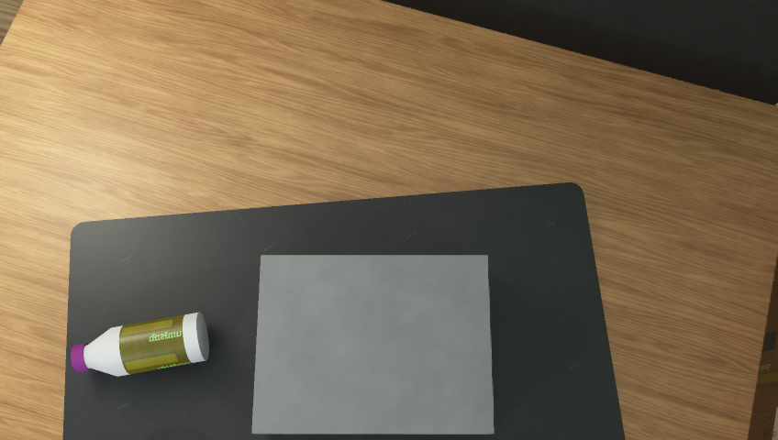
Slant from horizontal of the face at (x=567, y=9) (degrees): 90
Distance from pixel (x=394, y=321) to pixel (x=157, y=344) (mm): 258
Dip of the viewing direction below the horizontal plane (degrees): 74
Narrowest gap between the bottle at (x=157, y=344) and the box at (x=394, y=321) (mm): 65
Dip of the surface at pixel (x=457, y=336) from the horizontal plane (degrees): 0
